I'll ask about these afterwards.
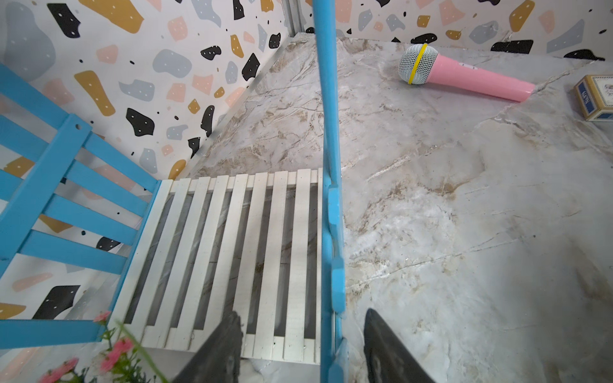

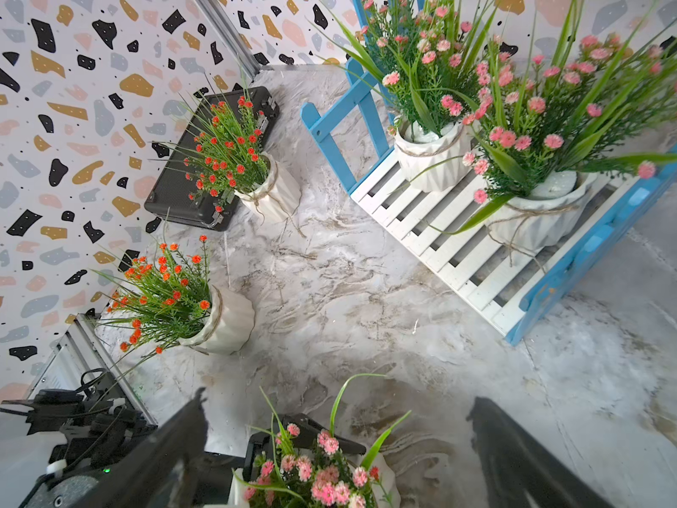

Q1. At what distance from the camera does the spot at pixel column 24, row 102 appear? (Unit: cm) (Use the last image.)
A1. It's roughly 51.0cm from the lens.

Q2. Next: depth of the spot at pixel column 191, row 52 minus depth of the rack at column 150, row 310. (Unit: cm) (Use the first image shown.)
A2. About 11.6cm further away.

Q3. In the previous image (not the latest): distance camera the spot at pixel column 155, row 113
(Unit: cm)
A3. The camera is 34.4cm from the spot at pixel column 155, row 113.

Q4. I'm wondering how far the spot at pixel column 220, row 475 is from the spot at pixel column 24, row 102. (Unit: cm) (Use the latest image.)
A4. 68.3cm

